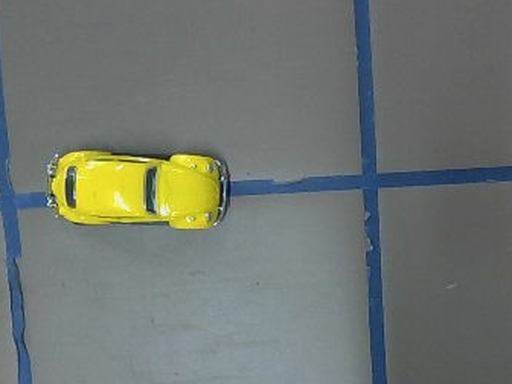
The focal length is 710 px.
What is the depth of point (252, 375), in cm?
48.8
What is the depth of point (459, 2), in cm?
46.3
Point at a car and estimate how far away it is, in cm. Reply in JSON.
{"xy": [139, 188], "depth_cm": 43.8}
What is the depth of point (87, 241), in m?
0.48
